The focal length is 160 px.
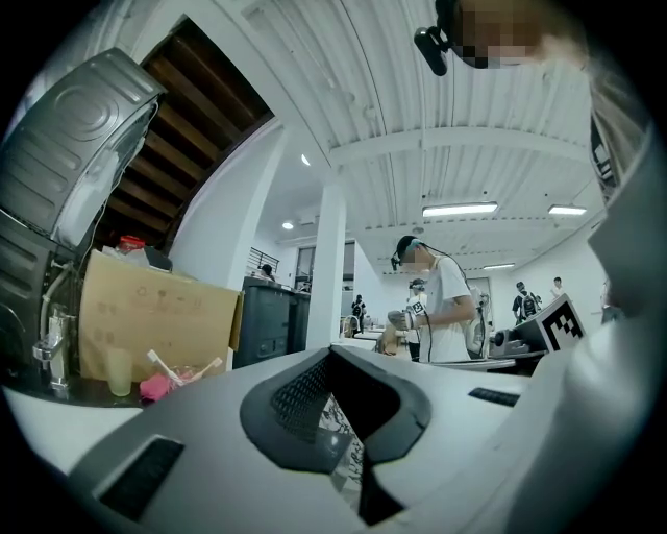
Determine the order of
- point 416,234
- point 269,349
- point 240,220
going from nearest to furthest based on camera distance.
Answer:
point 240,220 → point 269,349 → point 416,234

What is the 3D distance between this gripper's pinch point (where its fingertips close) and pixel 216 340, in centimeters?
60.2

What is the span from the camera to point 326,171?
1.58m

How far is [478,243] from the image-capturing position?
3015 mm

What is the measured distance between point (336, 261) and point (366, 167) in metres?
1.28

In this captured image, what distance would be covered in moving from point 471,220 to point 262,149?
3.50m

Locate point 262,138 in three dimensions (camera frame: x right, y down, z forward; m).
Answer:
(-0.720, -1.319, 1.251)

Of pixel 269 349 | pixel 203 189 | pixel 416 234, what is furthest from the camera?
pixel 416 234

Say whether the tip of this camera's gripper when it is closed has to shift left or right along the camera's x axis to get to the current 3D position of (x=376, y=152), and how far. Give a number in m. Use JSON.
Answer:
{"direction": "right", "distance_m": 0.432}

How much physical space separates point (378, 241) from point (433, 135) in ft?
8.08

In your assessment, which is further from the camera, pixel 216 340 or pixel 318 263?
pixel 318 263

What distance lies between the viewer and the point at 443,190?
1.87 m

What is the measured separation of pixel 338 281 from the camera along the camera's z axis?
1.48 metres

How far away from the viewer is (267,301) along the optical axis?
1.09 meters

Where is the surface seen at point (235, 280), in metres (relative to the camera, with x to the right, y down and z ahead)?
(-0.505, 0.063, 0.735)

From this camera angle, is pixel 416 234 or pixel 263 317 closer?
pixel 263 317

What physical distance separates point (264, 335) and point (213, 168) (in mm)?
1604

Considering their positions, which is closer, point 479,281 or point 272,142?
point 272,142

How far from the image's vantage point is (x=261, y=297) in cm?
103.9

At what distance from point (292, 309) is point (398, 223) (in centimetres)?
244.4

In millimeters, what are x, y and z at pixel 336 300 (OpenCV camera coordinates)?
(27, 302, 1408)

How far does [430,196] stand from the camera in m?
2.04

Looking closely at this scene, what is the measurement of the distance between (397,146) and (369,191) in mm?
905

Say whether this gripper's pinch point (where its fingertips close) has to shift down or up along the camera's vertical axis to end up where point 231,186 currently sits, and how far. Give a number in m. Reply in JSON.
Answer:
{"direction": "up", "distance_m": 0.730}

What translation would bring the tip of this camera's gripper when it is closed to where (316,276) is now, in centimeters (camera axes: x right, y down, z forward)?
(-16.8, 3.4, 137.9)

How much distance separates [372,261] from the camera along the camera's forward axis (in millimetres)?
4274

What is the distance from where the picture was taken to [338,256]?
59.52 inches
